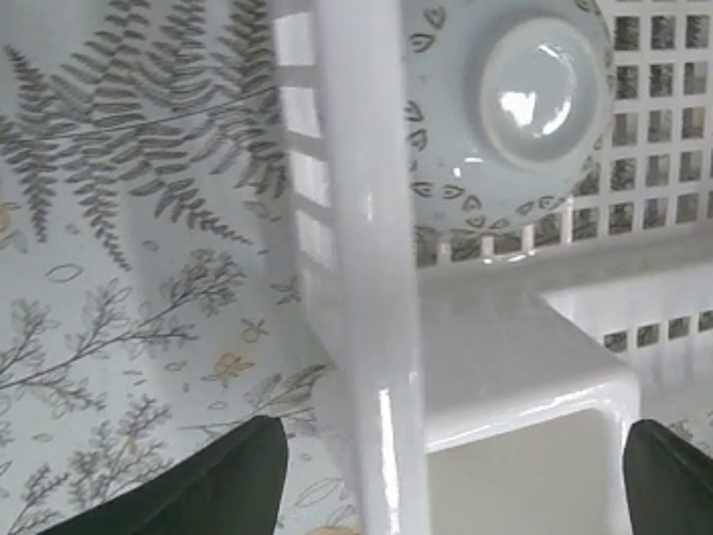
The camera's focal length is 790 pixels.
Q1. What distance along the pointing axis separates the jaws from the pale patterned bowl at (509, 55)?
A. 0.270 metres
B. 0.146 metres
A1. B

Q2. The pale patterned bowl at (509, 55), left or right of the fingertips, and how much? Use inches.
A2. right: 0.7 inches

